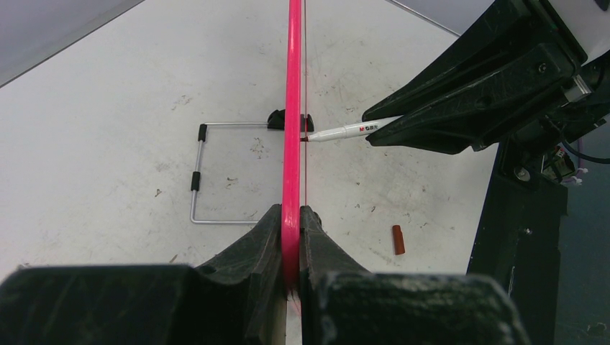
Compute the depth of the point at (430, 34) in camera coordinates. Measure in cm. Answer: 68 centimetres
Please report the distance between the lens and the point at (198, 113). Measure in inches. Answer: 19 inches
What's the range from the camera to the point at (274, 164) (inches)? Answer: 18 inches
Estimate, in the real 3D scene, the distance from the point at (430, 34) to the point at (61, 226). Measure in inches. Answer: 29 inches
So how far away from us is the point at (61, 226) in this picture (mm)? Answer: 369 millimetres
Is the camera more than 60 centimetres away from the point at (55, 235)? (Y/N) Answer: N
